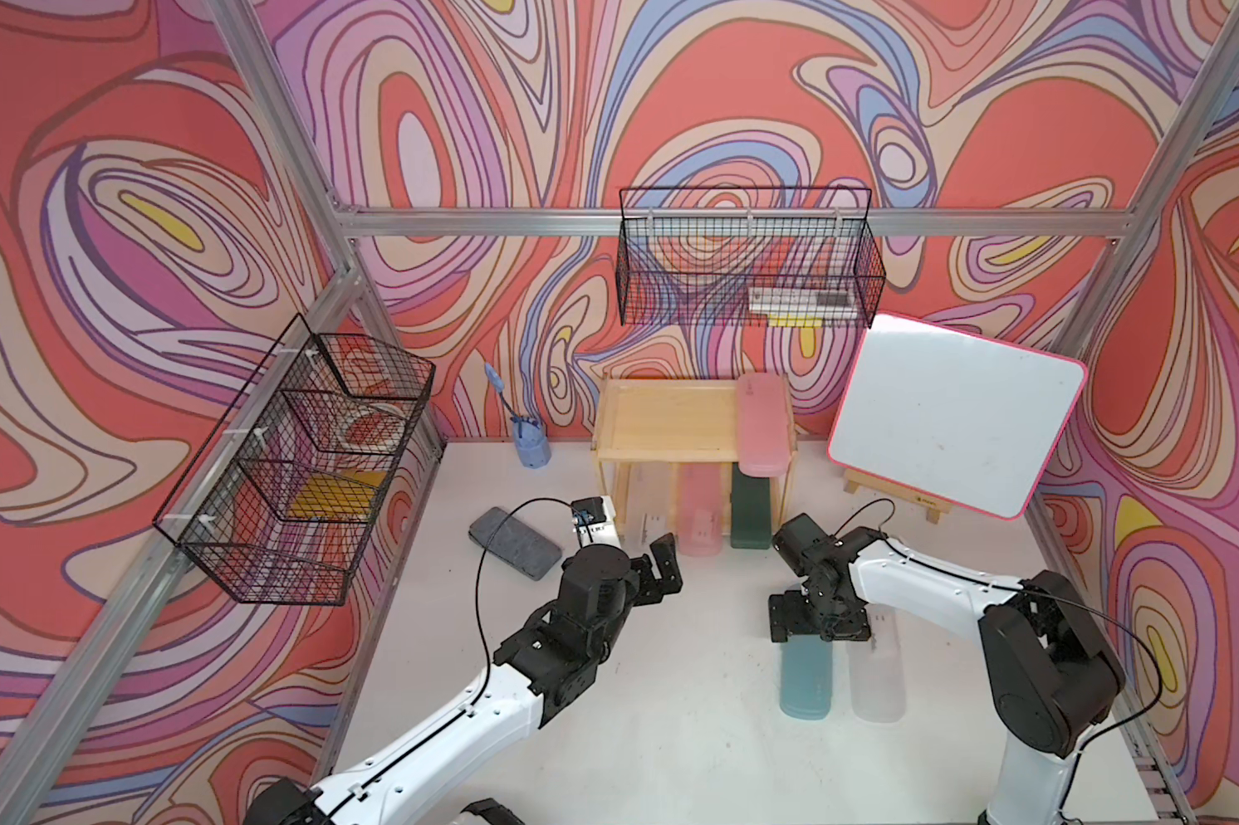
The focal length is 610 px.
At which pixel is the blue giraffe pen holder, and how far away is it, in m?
(533, 447), 1.147 m
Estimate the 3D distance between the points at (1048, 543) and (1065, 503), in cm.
8.4
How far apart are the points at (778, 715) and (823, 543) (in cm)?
28.6
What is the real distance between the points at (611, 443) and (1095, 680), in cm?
67.1
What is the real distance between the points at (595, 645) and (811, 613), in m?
0.318
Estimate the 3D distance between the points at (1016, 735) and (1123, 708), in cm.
52.1
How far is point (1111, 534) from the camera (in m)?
0.992
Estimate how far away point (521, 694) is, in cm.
54.1
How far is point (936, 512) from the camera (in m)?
1.084
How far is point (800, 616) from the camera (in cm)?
84.5
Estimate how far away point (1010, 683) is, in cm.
50.4
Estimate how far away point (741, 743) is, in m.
0.853
